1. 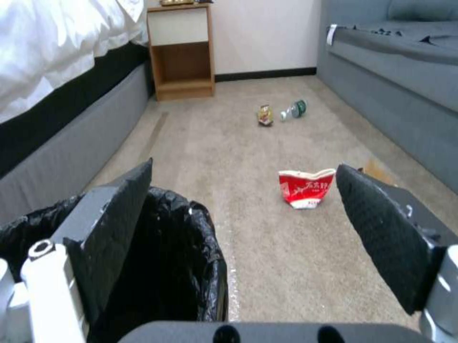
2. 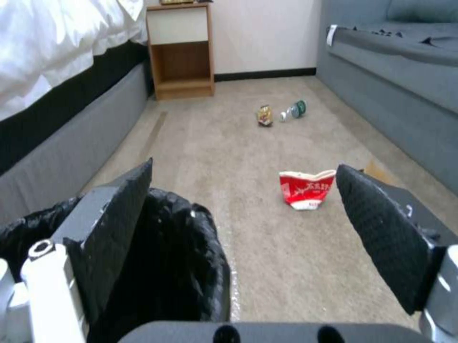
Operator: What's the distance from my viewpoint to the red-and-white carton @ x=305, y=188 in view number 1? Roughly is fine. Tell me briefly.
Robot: Approximately 0.7 meters.
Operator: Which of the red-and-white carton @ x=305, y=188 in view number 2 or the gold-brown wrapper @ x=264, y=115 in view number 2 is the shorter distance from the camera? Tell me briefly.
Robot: Closer: the red-and-white carton
